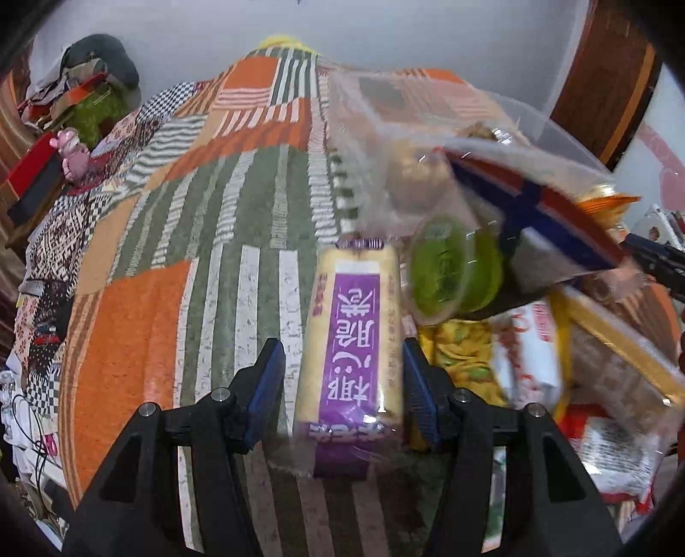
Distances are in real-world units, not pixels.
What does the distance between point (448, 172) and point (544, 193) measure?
57 millimetres

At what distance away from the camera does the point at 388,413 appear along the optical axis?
8.6 cm

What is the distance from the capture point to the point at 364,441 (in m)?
0.082

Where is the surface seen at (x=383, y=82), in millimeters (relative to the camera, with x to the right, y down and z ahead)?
(39, -190, 202)

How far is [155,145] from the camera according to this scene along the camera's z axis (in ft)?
1.061

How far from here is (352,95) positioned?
137 millimetres

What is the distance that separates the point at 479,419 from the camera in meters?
0.061

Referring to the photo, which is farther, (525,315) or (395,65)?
(395,65)

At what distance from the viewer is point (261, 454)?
3.74 inches

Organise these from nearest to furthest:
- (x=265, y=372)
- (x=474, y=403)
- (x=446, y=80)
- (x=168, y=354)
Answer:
(x=474, y=403), (x=265, y=372), (x=168, y=354), (x=446, y=80)

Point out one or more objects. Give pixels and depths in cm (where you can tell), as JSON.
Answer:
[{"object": "clear plastic bin", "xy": [557, 142]}, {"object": "round green snack", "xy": [457, 274], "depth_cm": 10.3}, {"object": "patchwork bedspread", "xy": [179, 300], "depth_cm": 14.1}, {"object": "purple-labelled cracker pack", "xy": [350, 343], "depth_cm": 10.3}, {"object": "blue-and-red bag", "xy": [535, 215], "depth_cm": 8.2}]

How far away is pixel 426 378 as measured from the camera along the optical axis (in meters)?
0.085

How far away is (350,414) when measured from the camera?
0.279 feet

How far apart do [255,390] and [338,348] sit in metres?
0.037

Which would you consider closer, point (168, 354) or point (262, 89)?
point (168, 354)

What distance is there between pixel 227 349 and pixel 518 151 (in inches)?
7.77

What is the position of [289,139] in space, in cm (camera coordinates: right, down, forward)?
(-5.5, -14.1, 23.8)

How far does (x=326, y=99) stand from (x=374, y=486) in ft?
1.757
